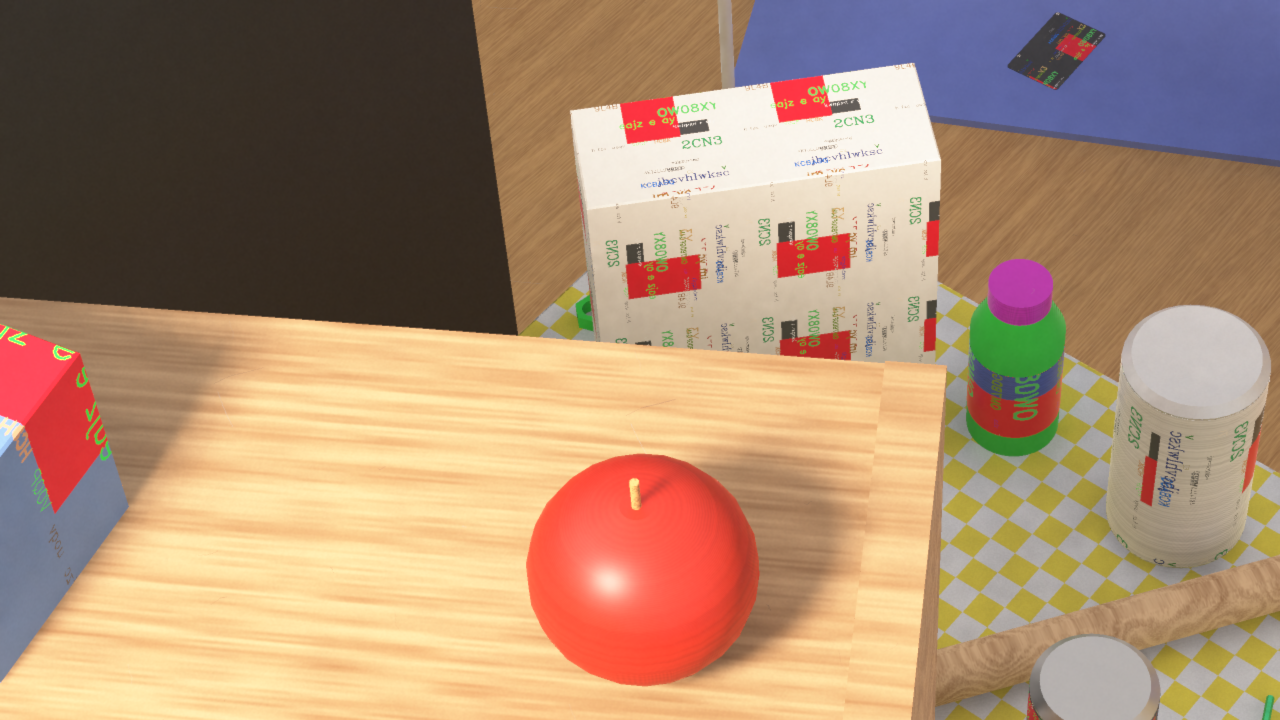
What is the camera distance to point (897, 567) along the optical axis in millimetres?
817

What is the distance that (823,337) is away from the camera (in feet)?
4.564

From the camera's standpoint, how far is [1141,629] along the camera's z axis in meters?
1.375

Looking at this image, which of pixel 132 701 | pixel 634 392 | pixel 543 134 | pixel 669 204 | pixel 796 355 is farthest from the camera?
pixel 543 134

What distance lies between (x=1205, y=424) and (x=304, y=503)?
597 millimetres

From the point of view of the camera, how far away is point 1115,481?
4.605 feet

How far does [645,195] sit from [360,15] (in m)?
0.362

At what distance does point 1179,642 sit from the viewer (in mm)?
1395

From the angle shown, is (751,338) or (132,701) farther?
(751,338)

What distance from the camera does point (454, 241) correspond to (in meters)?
1.802

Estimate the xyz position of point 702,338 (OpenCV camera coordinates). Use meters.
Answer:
(0.029, -0.010, 1.380)

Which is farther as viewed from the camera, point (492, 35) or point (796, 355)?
point (492, 35)

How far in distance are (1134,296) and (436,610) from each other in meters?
1.830

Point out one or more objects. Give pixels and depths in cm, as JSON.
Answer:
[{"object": "bottle", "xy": [1015, 361], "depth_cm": 141.2}, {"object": "can", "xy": [1186, 435], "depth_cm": 133.8}]

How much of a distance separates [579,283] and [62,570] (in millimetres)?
750

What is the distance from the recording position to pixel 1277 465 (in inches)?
96.77

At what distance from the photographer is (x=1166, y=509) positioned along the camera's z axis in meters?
1.383

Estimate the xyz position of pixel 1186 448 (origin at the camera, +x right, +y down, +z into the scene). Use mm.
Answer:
(244, 40, 1345)
